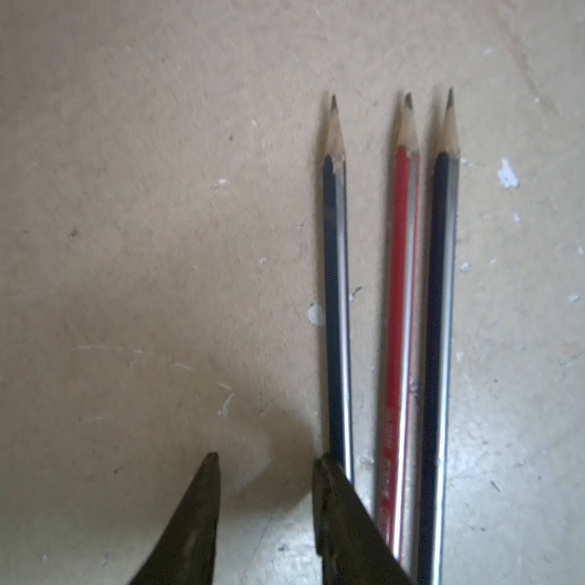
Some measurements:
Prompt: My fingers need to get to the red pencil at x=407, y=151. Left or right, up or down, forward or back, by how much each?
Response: Right by 4.1 cm, up by 7.8 cm, forward by 4.3 cm

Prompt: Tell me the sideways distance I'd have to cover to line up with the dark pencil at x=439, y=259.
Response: Right by 5.1 cm

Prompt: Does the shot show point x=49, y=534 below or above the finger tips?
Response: Below

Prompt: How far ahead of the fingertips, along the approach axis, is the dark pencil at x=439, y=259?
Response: Roughly 2.9 cm

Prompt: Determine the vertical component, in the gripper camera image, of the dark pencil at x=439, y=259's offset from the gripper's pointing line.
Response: Up by 5.1 cm

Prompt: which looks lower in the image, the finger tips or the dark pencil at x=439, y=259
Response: The finger tips

